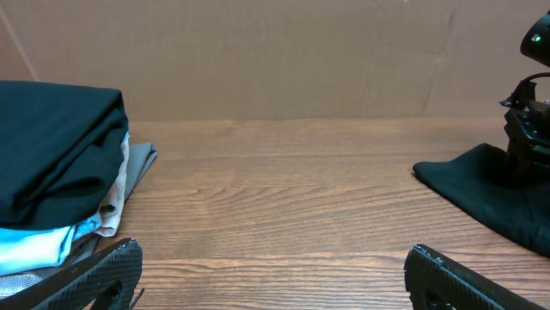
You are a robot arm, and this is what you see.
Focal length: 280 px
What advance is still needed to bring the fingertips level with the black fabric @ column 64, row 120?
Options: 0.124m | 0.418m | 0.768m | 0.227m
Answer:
0.227m
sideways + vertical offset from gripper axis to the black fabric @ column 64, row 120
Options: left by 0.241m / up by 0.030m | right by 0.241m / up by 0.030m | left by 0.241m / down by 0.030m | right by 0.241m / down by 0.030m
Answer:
left by 0.241m / down by 0.030m
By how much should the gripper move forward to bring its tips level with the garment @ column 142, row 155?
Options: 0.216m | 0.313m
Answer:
0.313m
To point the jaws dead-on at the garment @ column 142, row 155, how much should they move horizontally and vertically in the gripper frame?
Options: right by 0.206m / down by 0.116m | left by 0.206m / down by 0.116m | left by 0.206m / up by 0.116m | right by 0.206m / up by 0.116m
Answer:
left by 0.206m / down by 0.116m
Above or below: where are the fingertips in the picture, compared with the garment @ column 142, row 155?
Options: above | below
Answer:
below
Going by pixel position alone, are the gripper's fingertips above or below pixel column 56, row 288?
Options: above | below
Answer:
above
